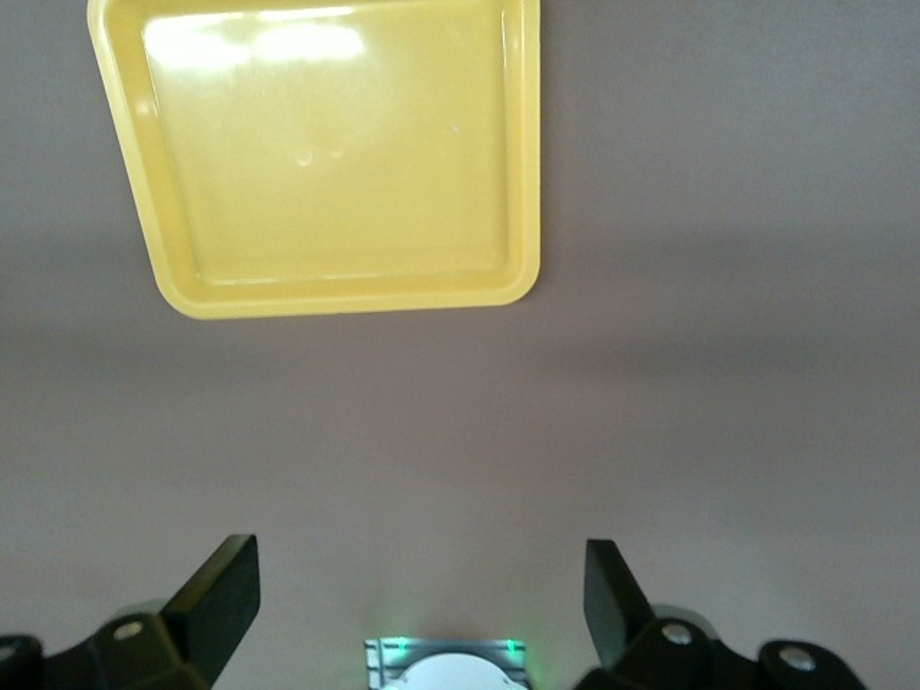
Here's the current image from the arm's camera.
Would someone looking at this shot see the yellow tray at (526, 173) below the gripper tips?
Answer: no
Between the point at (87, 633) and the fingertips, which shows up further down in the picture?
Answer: the point at (87, 633)
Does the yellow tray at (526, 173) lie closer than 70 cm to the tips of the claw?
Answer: yes
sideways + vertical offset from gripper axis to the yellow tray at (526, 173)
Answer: 6.5 cm right and 16.6 cm up
